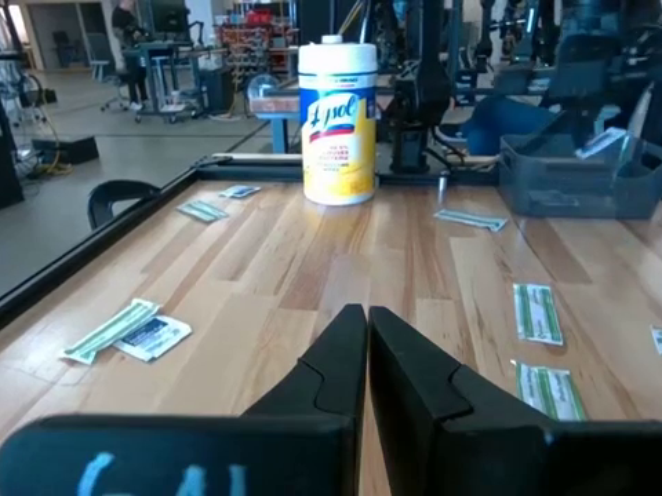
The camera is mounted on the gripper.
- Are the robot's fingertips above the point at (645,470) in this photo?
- Yes.
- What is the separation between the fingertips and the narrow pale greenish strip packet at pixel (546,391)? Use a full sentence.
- Measured at the fingertips, my distance to the narrow pale greenish strip packet at pixel (546,391) is 25.9 cm.
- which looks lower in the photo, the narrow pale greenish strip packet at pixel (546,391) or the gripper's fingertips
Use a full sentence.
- In the photo, the narrow pale greenish strip packet at pixel (546,391) appears lower than the gripper's fingertips.
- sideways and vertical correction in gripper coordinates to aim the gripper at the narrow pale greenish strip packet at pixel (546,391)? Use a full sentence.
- To line the gripper up with the narrow pale greenish strip packet at pixel (546,391) in its own frame, it should move 14.0 cm right and 14.3 cm down.
